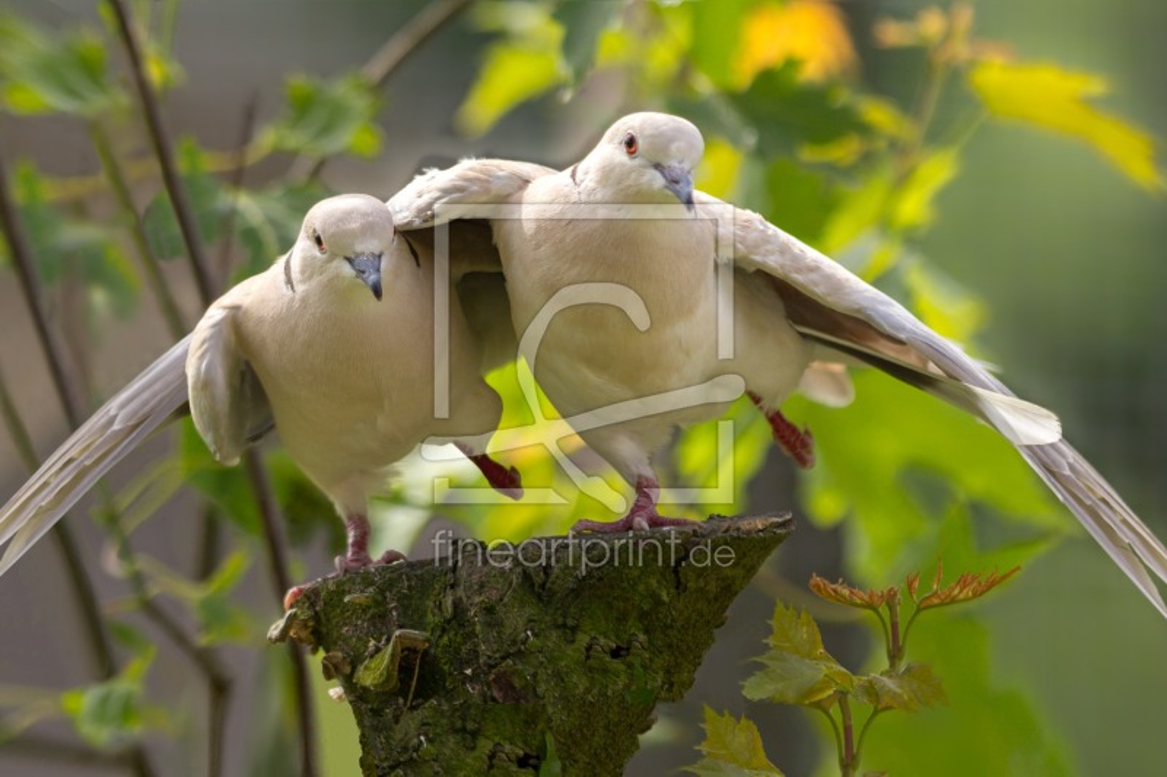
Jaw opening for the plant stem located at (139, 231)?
0.6 cm
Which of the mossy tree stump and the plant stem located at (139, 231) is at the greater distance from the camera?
the plant stem
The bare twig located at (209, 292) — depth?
74.4 cm
